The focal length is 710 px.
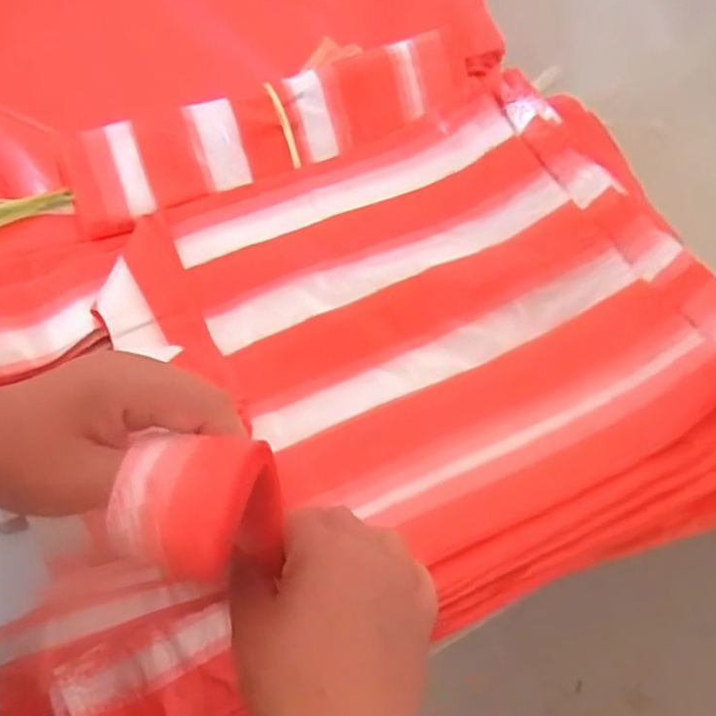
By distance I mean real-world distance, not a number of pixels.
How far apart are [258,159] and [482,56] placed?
203 millimetres

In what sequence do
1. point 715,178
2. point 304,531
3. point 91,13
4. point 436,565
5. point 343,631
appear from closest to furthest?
point 343,631 → point 304,531 → point 436,565 → point 91,13 → point 715,178

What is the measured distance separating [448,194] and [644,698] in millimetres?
606

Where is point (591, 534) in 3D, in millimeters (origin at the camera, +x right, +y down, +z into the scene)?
(129, 100, 396)

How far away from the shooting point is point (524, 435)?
0.432m

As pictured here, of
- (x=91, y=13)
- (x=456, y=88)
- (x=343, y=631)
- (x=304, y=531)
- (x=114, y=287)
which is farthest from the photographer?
(x=91, y=13)

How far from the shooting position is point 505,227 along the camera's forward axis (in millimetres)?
514

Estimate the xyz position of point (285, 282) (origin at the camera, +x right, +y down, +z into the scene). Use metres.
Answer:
(-0.049, -0.046, 0.478)

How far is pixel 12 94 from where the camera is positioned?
55.5 centimetres

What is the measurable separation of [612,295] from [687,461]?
4.75 inches

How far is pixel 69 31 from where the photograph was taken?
60.7cm

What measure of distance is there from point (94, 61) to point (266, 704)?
0.527 metres

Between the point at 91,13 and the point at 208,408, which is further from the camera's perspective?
the point at 91,13

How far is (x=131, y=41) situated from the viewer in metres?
0.608

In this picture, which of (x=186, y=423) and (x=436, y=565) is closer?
(x=186, y=423)

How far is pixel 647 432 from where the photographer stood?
426mm

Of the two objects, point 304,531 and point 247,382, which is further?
point 247,382

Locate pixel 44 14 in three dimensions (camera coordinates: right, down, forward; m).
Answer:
(-0.261, -0.278, 0.616)

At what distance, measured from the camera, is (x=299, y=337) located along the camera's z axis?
1.502ft

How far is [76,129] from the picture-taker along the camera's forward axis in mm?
538

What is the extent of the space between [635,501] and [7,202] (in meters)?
0.468

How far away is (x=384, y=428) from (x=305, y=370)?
2.50 inches

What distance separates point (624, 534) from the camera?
401mm
